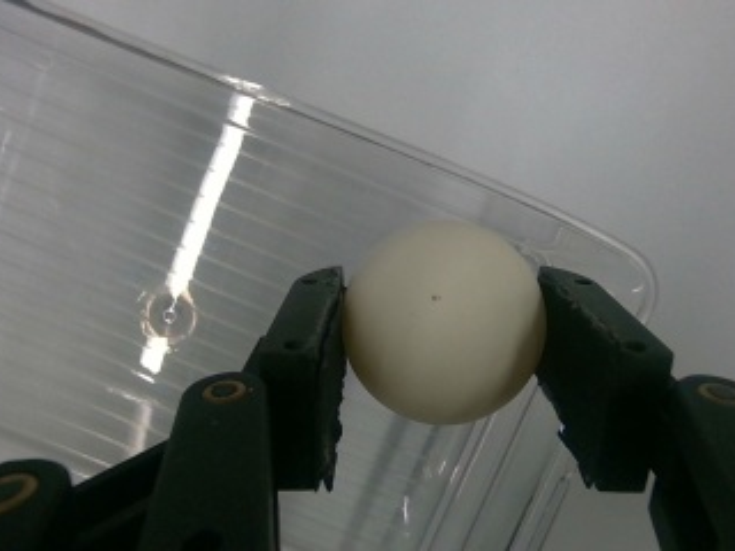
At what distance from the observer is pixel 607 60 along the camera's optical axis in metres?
0.17

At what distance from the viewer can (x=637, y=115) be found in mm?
174

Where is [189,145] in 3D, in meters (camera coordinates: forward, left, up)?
(0.185, 0.065, 0.048)

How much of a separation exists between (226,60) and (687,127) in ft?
0.56

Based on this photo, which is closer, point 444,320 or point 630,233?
point 444,320

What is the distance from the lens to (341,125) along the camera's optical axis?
0.597ft

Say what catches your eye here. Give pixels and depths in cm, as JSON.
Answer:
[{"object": "white ball", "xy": [444, 322], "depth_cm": 7.2}]

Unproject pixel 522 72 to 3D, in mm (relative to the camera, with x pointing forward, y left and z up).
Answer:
(175, -56, 73)

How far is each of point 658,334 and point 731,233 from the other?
46 millimetres

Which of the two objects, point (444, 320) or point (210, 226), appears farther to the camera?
point (210, 226)

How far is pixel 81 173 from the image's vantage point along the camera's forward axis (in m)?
0.19

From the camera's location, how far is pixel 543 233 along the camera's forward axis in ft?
0.59

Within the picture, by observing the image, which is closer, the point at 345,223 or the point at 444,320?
the point at 444,320

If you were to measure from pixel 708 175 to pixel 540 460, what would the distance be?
0.409 feet

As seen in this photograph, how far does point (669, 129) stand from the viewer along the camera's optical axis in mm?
174

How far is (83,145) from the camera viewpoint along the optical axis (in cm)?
18.8

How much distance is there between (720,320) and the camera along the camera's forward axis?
18.0 centimetres

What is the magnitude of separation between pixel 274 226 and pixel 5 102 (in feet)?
0.36
